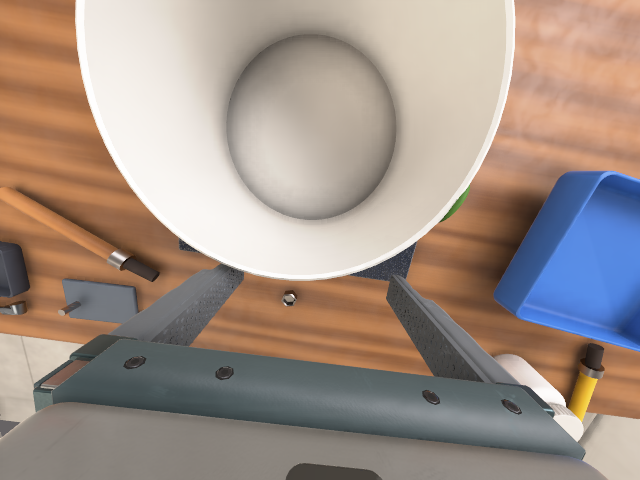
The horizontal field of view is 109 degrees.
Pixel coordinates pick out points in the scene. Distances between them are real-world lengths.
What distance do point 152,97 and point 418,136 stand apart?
215mm

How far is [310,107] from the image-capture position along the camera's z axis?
274mm

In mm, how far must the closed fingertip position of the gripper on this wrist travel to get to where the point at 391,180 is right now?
138

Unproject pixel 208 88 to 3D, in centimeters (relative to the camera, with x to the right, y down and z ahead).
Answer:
(-10.9, -14.8, 22.4)

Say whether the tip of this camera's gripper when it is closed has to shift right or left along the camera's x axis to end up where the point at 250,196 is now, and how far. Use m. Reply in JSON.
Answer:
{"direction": "left", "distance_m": 0.085}

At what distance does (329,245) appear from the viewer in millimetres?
199

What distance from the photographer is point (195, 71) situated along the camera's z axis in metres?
0.198

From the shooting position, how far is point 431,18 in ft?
0.505

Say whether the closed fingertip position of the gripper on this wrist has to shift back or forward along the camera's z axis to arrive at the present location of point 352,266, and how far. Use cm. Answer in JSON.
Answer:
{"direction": "back", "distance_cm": 6.0}

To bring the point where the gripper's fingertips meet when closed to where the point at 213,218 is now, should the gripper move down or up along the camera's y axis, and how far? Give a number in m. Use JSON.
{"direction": "up", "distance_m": 0.050}

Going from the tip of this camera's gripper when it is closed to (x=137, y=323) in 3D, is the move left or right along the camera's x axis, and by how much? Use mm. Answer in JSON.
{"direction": "left", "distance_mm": 71}

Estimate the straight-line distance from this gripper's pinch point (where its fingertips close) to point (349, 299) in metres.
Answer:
0.176

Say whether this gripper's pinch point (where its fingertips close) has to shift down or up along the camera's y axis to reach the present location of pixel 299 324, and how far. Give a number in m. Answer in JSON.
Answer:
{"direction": "down", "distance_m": 0.106}

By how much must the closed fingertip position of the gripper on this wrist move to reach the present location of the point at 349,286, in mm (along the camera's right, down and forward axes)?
(48, 39, 152)

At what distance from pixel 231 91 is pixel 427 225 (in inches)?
10.56

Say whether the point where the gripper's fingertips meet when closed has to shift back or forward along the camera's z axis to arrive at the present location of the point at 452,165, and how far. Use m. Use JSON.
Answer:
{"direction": "back", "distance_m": 0.058}

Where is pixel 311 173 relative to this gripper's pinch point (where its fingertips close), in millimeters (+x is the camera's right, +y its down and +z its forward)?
(-9, -118, 90)

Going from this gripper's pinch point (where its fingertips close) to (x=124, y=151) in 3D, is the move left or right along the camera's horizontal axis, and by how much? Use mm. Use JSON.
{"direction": "left", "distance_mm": 110}

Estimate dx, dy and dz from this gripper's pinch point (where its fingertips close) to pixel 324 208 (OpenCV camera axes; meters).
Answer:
(0.008, -0.075, 0.102)

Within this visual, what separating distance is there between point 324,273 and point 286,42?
0.876 feet
